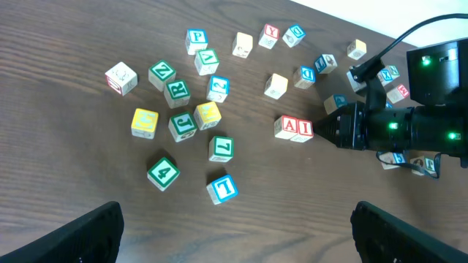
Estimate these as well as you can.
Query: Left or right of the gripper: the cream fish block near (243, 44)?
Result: Right
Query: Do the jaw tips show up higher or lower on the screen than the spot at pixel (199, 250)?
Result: Higher
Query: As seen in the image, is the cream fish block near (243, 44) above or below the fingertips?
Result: Above
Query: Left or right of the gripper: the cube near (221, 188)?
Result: Left
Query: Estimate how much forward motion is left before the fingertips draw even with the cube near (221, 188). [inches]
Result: 7 in
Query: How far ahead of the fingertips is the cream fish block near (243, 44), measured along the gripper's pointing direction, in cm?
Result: 39 cm
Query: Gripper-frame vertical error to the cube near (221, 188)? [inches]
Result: Down: 5 in
